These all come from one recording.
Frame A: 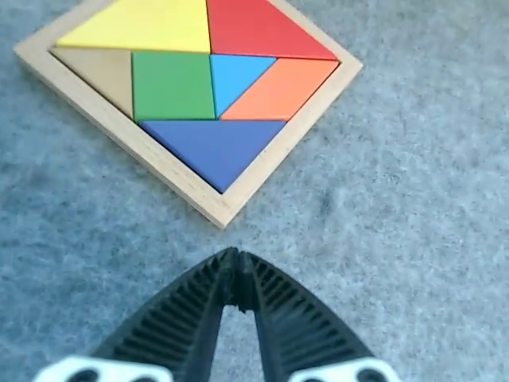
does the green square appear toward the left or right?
left
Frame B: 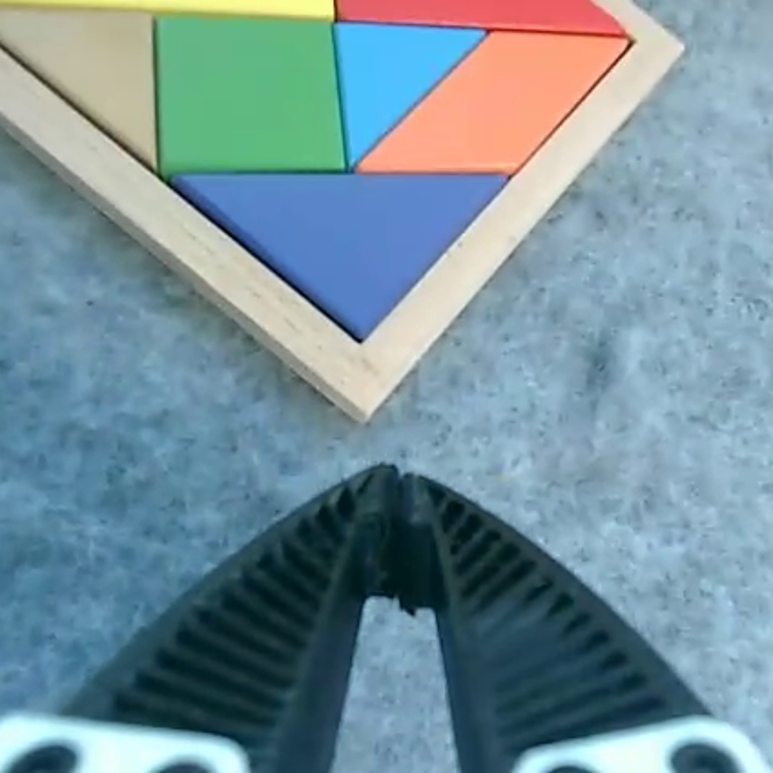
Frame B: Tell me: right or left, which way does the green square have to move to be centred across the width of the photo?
right
